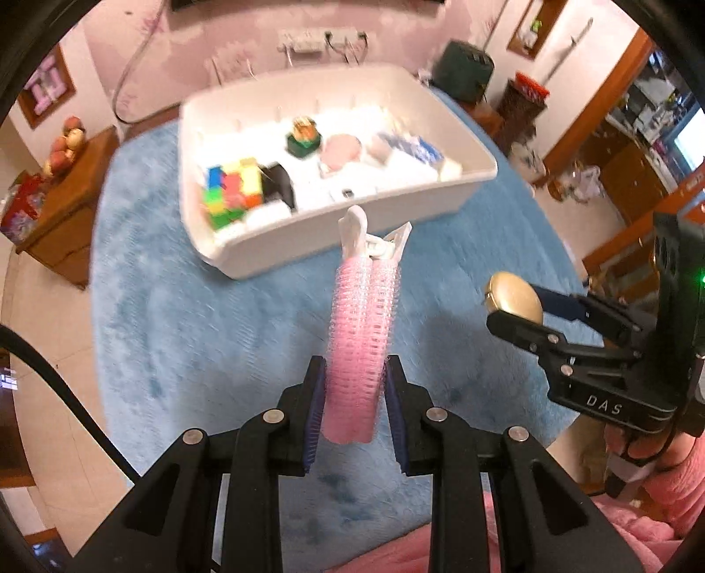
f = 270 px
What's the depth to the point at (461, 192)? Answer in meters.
Approximately 0.300 m
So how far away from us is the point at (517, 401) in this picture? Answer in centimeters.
Approximately 27.9 cm
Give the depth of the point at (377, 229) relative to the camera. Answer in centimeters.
Approximately 31.3 cm
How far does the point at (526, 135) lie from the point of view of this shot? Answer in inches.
Approximately 49.1 in
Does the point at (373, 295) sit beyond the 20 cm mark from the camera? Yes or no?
No
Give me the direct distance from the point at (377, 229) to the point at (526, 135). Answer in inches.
Approximately 67.2 in
